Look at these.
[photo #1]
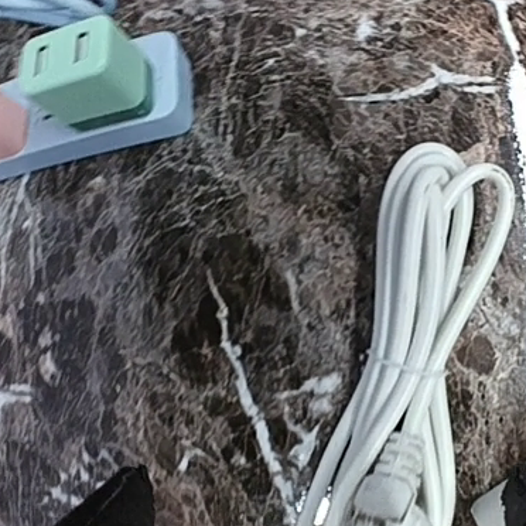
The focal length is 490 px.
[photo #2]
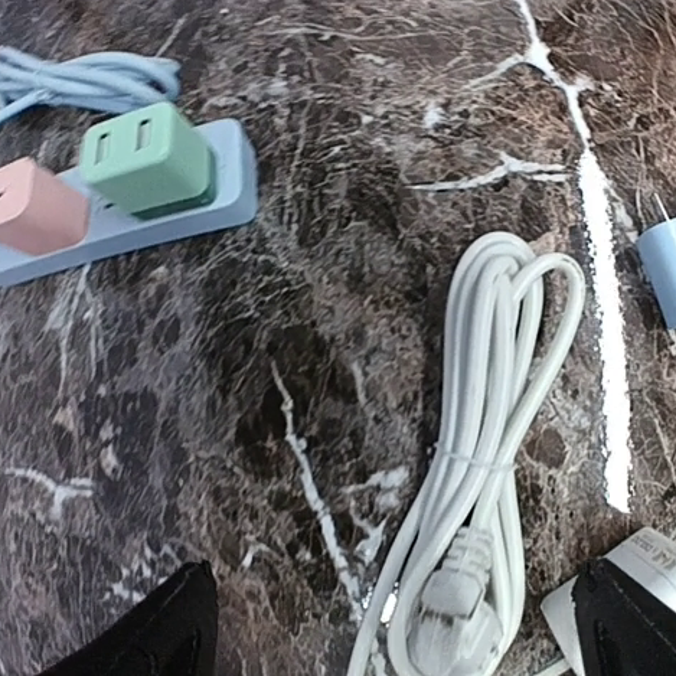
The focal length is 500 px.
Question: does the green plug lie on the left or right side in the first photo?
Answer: left

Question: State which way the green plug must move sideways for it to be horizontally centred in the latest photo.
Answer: right

